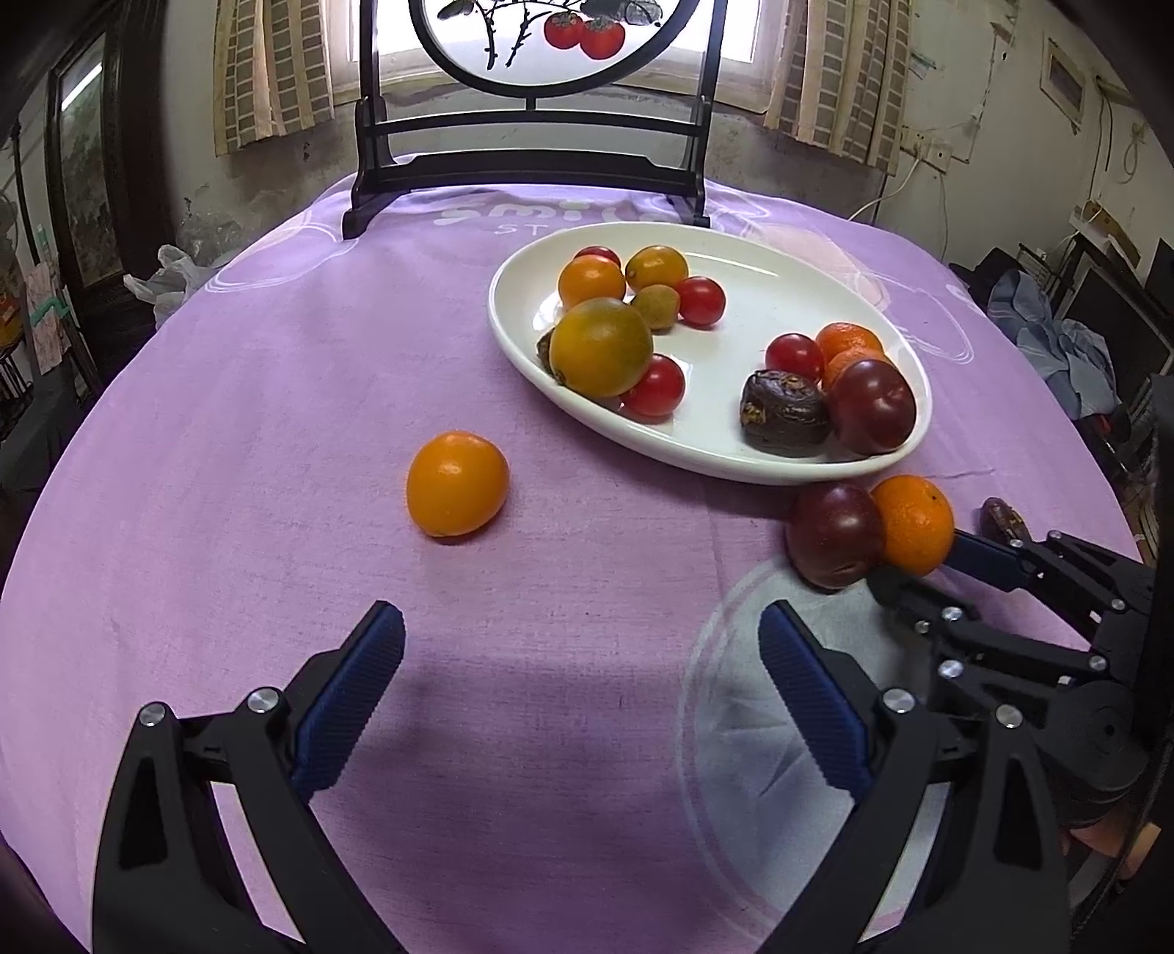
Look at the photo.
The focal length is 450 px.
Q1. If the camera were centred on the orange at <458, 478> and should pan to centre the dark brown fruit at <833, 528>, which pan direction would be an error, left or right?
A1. left

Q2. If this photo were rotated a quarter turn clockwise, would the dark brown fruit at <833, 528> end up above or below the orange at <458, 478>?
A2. below

